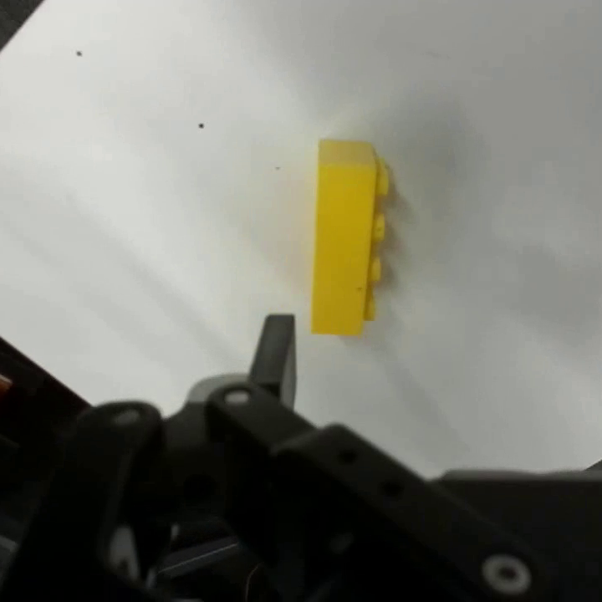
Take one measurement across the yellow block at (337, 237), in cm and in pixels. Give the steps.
Actual size ≈ 2.2 cm
Edges: (315, 236), (380, 239)
Size in pixels = √((380 − 315)² + (239 − 236)²) = 65 px
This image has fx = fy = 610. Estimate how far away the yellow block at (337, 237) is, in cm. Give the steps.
Distance from the camera = focal length × actual size ÷ size in pixels = 610 × 2.2 ÷ 65 = 20.6 cm
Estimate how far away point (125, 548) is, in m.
0.080
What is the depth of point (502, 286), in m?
0.251
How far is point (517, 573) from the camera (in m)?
0.067
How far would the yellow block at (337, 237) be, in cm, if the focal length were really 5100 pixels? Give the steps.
Distance from the camera = focal length × actual size ÷ size in pixels = 5100 × 2.2 ÷ 65 = 172.6 cm
